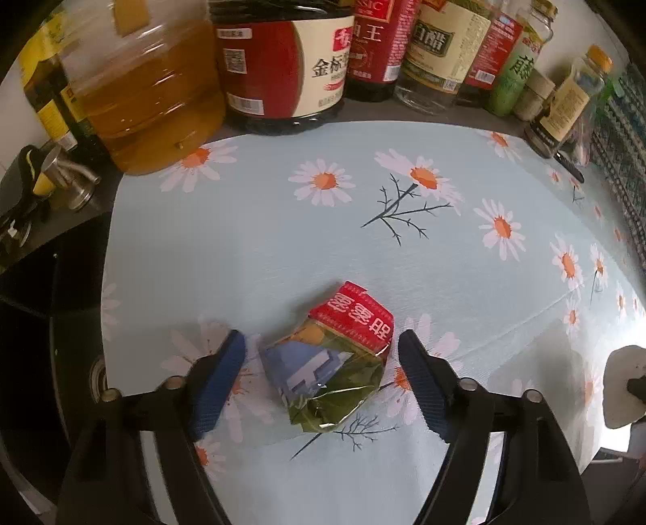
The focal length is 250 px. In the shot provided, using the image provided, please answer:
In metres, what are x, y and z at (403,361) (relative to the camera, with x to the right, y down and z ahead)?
(0.038, 0.044, 0.110)

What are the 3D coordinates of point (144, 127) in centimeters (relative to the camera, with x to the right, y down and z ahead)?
(-12.7, -10.0, 12.0)

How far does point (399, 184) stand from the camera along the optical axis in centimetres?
16.1

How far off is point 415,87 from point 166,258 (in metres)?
0.24

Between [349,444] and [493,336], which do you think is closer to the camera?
[349,444]

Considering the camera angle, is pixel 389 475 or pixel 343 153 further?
pixel 343 153

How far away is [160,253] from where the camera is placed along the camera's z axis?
5.19 inches

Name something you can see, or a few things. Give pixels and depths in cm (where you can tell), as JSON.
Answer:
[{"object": "daisy-print tablecloth", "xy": [323, 242], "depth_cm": 14.2}, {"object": "crumpled drink carton", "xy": [337, 360], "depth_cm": 10.0}, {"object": "faucet", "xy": [69, 178]}]

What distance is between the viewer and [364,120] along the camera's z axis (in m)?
0.18

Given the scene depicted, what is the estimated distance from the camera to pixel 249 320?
12.4cm

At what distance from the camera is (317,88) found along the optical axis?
5.37 inches

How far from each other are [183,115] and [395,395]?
0.23 metres

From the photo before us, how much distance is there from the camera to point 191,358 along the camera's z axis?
4.51 inches

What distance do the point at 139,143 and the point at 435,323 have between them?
0.23 m

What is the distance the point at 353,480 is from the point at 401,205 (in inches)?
6.66

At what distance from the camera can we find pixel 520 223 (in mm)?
162

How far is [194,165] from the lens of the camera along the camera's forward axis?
15.6 cm
